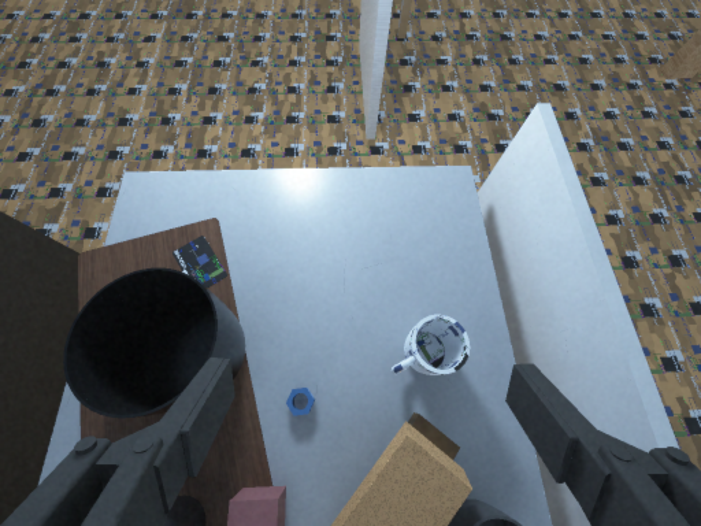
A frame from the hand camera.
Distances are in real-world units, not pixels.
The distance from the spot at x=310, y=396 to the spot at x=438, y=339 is 19.7 cm.
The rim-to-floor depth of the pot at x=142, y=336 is 12.2 cm.
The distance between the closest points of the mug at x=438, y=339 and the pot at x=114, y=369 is 19.7 cm.
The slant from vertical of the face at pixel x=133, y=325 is 4 deg.
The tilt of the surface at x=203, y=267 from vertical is 90 deg.
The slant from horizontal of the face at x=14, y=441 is 90 deg.
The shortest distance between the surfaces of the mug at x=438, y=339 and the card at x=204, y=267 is 28.1 cm.
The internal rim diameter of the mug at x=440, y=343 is 6.1 cm.
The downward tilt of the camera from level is 68 deg.
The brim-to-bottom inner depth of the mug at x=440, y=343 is 7.5 cm.
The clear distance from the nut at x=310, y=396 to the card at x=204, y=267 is 19.7 cm.
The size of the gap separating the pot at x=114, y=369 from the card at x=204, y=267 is 1.3 cm.
